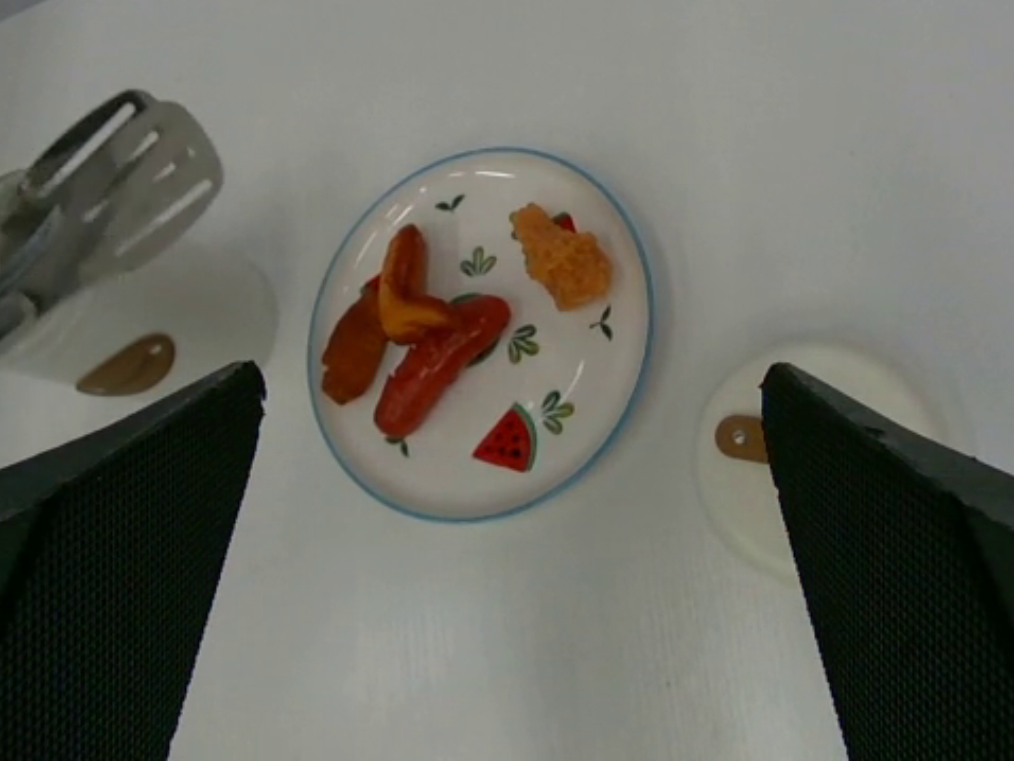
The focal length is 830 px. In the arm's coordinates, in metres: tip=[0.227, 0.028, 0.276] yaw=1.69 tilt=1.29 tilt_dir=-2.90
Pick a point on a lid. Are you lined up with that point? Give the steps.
Lid: at (747, 501)
Going straight down, the gripper lands at: (739, 506)
Error right in the image: about 0.003 m
Error up in the image: about 0.002 m
Image right, in the arm's axes = (cos(yaw), sin(yaw)) = (cos(1.69), sin(1.69)) = (-0.119, 0.993)
Image up, in the arm's axes = (-sin(yaw), cos(yaw)) = (-0.993, -0.119)
Move = error right * image right + error up * image up = 0.003 * (-0.119, 0.993) + 0.002 * (-0.993, -0.119) = (-0.002, 0.003) m
New position = tip + move = (0.227, 0.028) + (-0.002, 0.003) = (0.225, 0.031) m
Distance to move = sqrt((-0.002)^2 + 0.003^2) = 0.004 m
Lined up (within 0.02 m)? 0.004 < 0.02, so yes
